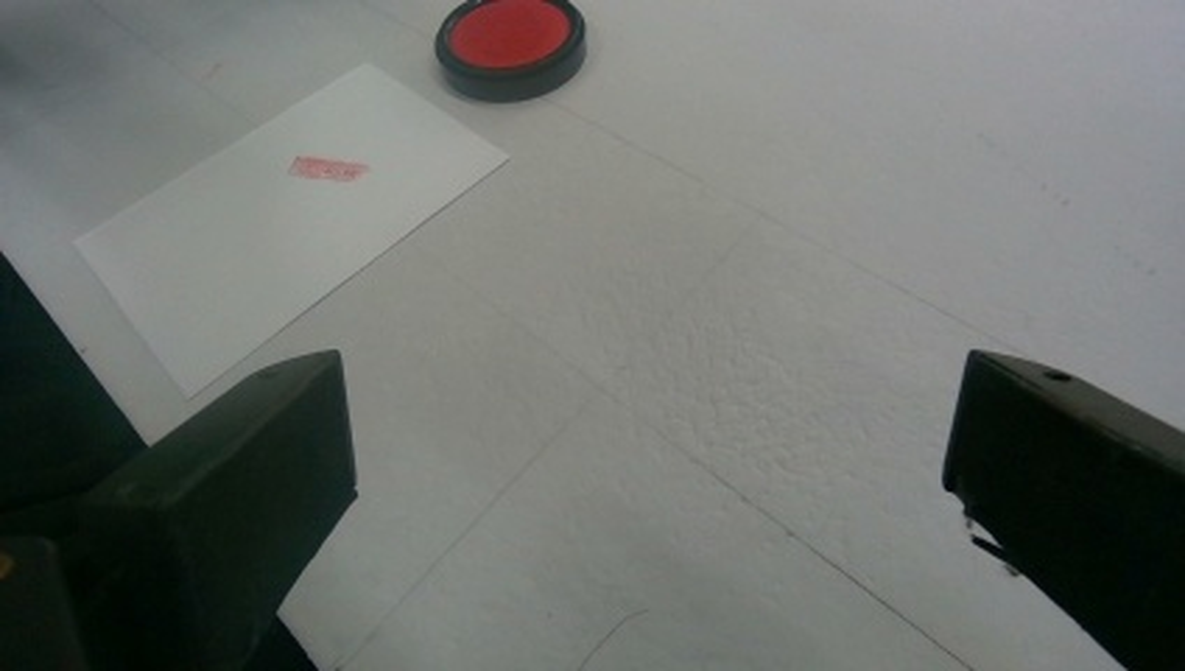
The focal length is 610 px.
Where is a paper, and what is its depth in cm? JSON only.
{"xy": [266, 239], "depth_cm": 23.5}
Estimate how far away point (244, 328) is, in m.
0.214
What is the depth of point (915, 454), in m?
0.173
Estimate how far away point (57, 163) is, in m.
0.268
